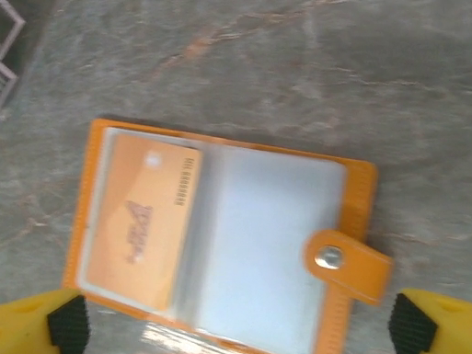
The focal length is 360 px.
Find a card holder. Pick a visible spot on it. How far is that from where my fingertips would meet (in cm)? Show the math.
Where the fingertips would meet: pixel (238, 305), depth ≈ 9.3 cm
Card holder: pixel (269, 264), depth ≈ 17.1 cm
Forward = object depth - fingertip depth = 17.1 - 9.3 = 7.8 cm
Right of the fingertips ≈ 1.5 cm
Down from the fingertips ≈ 1.0 cm
Total distance = √(forward² + right² + down²) = √(7.8² + 1.5² + 1.0²) = 8.0 cm
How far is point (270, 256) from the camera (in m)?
0.171
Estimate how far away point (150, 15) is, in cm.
20.8
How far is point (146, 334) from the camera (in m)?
0.201
